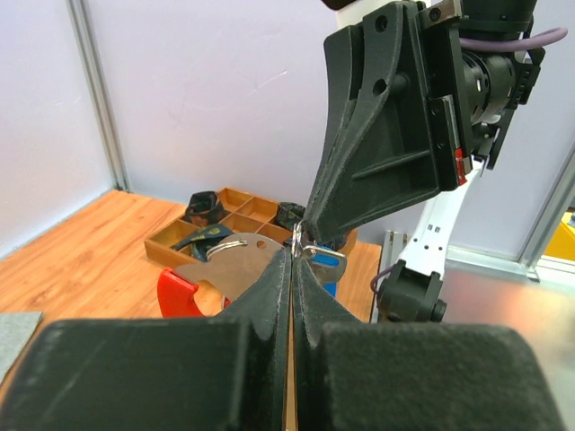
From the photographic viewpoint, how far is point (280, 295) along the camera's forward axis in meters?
0.097

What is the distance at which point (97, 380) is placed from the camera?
3.1 centimetres

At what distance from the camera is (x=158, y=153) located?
2.936 feet

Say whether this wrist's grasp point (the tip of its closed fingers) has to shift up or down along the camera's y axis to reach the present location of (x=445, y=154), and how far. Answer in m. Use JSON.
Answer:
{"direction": "up", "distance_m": 0.051}

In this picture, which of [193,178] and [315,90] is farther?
[193,178]

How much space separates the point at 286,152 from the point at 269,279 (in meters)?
0.702

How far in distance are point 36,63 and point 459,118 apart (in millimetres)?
832

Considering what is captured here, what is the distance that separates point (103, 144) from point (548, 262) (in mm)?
1089

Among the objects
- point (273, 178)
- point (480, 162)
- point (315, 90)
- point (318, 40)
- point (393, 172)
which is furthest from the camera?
point (273, 178)

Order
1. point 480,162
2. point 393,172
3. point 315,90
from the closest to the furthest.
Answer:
point 393,172 → point 480,162 → point 315,90

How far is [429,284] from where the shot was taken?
45.7 centimetres

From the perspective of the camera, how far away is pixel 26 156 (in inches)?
27.98

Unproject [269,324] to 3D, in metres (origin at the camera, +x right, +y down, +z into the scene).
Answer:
(-0.005, 0.023, 0.075)

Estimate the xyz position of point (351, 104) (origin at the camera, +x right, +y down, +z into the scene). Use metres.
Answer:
(0.031, -0.059, 0.183)

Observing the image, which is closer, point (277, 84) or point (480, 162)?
point (480, 162)

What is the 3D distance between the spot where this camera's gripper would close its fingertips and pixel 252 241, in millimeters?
19

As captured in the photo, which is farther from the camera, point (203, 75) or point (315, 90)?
point (203, 75)

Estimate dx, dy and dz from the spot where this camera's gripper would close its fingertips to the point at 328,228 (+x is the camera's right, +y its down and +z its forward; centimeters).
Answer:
(1.7, -1.4, 1.5)

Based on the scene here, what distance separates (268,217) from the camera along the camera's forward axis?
824mm

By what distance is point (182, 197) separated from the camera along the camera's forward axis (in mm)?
946

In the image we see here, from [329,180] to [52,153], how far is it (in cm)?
82.4

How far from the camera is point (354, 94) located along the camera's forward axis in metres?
0.185

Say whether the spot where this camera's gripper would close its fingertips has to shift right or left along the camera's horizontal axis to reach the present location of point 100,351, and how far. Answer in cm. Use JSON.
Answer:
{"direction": "left", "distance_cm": 1.7}

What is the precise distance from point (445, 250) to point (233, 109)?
1.762ft

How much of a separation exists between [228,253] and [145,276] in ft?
1.866

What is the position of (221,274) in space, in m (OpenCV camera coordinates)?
(-0.034, 0.026, 0.165)

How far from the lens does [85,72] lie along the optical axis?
0.804 m
